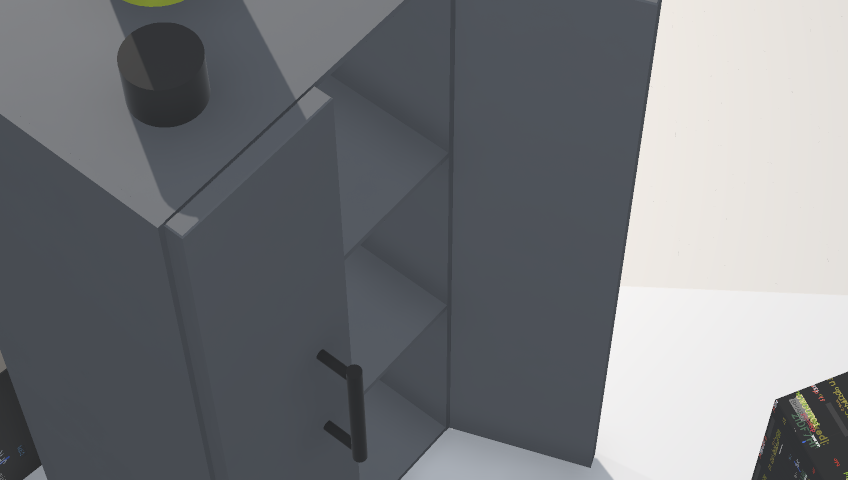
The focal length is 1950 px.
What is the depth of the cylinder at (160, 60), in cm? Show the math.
Real size ≈ 5.8 cm
Edges: (155, 23), (171, 126)
Apparent size = √((171 - 155)² + (126 - 23)²) = 104 px
Depth = focal length × real size / apparent size = 1950 × 5.8 / 104 = 108.8 cm
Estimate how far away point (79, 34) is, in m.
1.123
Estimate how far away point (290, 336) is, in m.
1.233
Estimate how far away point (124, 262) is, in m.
1.119
